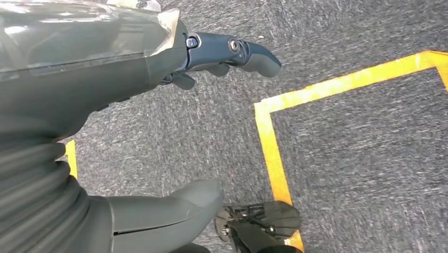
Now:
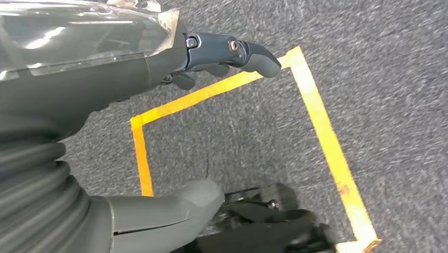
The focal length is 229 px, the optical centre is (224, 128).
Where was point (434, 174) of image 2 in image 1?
out of view
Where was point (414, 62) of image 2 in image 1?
out of view
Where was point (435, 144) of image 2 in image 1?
out of view
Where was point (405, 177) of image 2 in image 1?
out of view
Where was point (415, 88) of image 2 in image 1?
out of view
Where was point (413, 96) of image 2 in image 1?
out of view
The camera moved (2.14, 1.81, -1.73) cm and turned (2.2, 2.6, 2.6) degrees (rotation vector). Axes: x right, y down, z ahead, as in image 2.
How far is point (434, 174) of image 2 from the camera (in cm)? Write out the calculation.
Match in image 1: out of view, so can't triangulate
Depth by eye ≈ 24.8 cm
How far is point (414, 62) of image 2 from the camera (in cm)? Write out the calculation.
Match in image 1: out of view, so can't triangulate
Depth by eye ≈ 27.0 cm
